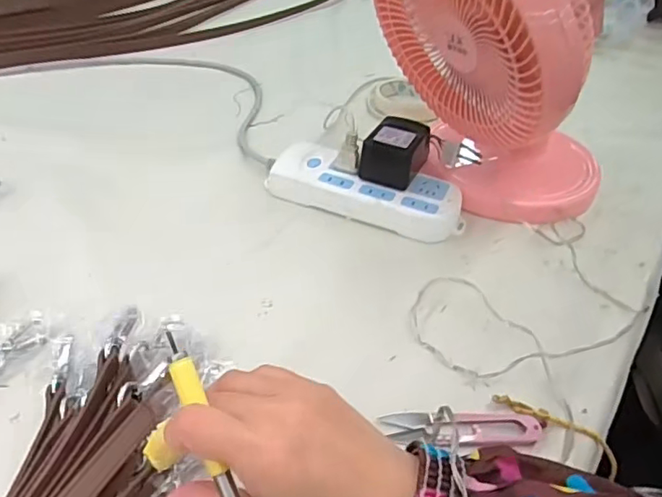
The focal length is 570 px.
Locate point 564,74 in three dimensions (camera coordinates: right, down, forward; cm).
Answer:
(17.6, -13.1, 43.3)

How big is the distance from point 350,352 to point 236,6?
75.1 centimetres

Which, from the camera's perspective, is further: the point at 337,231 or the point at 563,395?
the point at 337,231

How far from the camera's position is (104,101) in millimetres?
699

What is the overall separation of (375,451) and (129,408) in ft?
0.514

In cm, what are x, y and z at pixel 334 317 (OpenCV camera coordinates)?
(0.3, 5.5, 45.4)

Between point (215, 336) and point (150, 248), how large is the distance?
128 mm

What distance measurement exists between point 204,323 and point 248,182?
0.190 m

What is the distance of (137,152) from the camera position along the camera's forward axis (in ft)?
2.037

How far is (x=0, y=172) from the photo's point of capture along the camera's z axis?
559mm

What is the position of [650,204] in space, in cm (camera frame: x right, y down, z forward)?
(33.4, -4.6, 59.7)

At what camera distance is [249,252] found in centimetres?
51.3

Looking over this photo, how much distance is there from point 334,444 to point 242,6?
87.9 centimetres

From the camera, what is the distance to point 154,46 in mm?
833

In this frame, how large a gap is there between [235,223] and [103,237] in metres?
0.119

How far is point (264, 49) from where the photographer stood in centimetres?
85.1

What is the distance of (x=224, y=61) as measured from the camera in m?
0.805

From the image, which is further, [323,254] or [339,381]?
[323,254]

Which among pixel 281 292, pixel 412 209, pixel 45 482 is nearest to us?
pixel 45 482

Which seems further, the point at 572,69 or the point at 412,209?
the point at 412,209

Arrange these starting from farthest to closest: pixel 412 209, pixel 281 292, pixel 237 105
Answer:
pixel 237 105 > pixel 412 209 > pixel 281 292

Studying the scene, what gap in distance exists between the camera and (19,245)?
19.37 inches

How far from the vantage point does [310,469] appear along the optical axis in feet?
0.831
